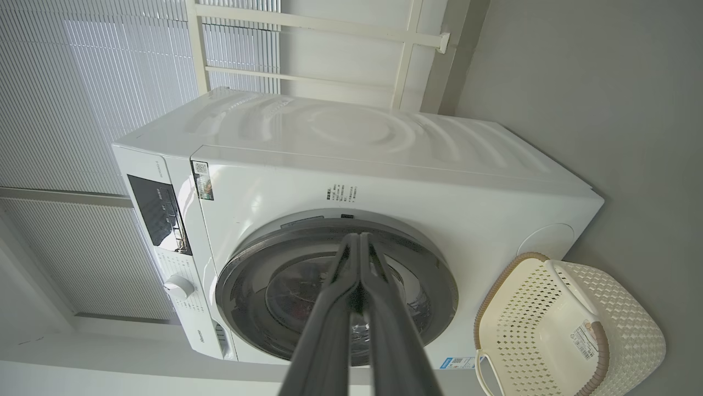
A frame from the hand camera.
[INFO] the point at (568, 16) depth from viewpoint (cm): 60
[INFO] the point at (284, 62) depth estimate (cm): 115
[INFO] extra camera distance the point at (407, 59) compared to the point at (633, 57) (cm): 67
